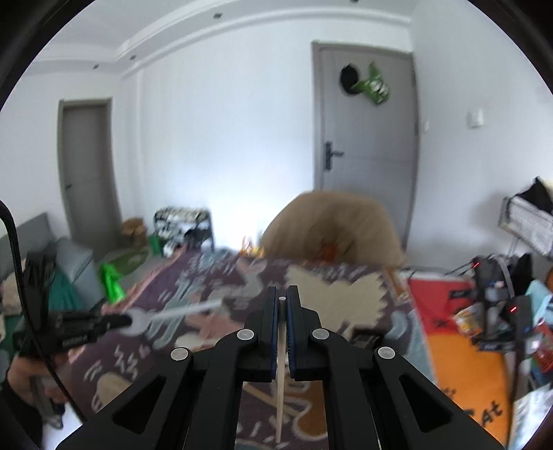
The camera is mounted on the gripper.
What's the z-distance of the spot at pixel [379, 301] from the camera? (Unit: feet)
Answer: It's 1.5 ft away.
Distance to the spot at pixel [199, 187] exceeds distance to the spot at pixel [246, 89] by how much? (Unit: feet)
Answer: Roughly 1.6 ft farther from the camera.
Which is nearer in depth, the spot at pixel [227, 120] or the spot at pixel [140, 187]?
Answer: The spot at pixel [227, 120] is closest.
